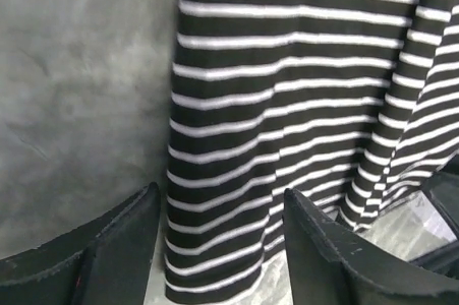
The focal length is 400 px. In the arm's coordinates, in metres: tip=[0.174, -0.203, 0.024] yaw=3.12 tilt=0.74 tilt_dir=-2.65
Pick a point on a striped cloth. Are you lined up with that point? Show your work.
Striped cloth: pixel (328, 54)
Going straight down, the gripper lands at: (218, 195)
Error right in the picture ≈ 0.058 m
Error up in the picture ≈ 0.042 m
Picture right, in the arm's axes = (cos(yaw), sin(yaw)) = (cos(3.12), sin(3.12)) = (-1.000, 0.022)
Picture up, in the arm's axes = (-sin(yaw), cos(yaw)) = (-0.022, -1.000)
Move = error right × picture right + error up × picture up = 0.058 × (-1.000, 0.022) + 0.042 × (-0.022, -1.000) = (-0.059, -0.041) m
Target = tip + move = (0.174, -0.203) + (-0.059, -0.041) = (0.115, -0.244) m
Length of the move = √((-0.059)² + (-0.041)²) = 0.072 m
Lined up (within 0.02 m)? 0.072 ≥ 0.02, so no
